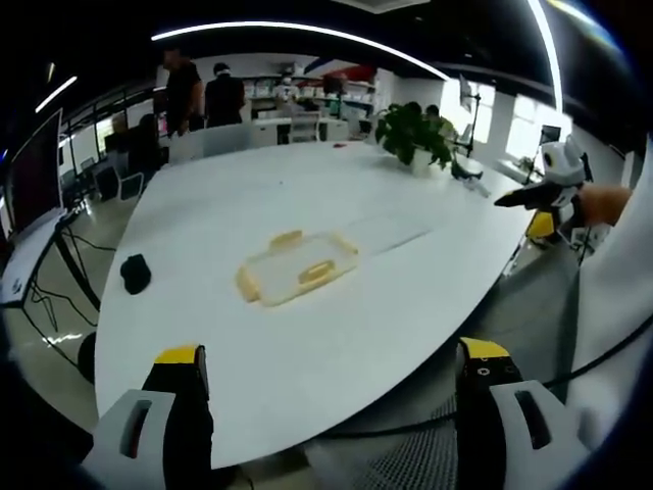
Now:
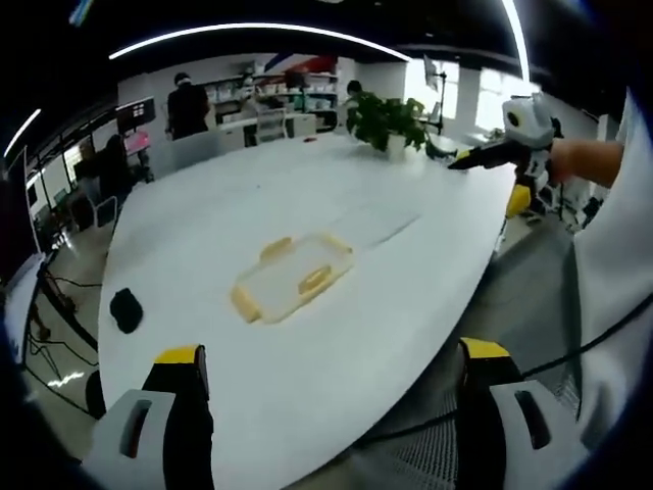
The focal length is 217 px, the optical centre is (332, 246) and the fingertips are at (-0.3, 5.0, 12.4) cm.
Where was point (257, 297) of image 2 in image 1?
[259, 280]
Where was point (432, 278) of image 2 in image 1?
[434, 289]
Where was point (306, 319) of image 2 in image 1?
[305, 307]
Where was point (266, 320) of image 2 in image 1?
[265, 302]
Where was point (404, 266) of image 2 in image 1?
[408, 274]
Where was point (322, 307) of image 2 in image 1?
[323, 299]
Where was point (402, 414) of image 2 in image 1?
[384, 414]
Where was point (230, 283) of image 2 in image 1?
[236, 264]
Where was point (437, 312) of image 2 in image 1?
[433, 321]
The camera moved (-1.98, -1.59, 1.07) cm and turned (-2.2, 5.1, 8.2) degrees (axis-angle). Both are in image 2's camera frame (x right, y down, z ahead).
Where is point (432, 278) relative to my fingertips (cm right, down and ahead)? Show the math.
In image 1: (434, 289)
Lens distortion: too large to triangulate
Depth ≈ 33.0 cm
Right of the camera ≈ 16.5 cm
Down from the camera ≈ 5.3 cm
From the fingertips = (right, down, depth) − fingertips = (16.5, 5.3, 33.0) − (-0.3, 5.0, 12.4) = (16.8, 0.3, 20.6) cm
Between the fingers? no
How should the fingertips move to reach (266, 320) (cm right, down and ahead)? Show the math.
In image 1: (265, 302)
Lens distortion: too large to triangulate
Depth ≈ 26.9 cm
Right of the camera ≈ -8.8 cm
Down from the camera ≈ 9.9 cm
From the fingertips = (right, down, depth) − fingertips = (-8.8, 9.9, 26.9) − (-0.3, 5.0, 12.4) = (-8.5, 4.9, 14.5) cm
Between the fingers? no
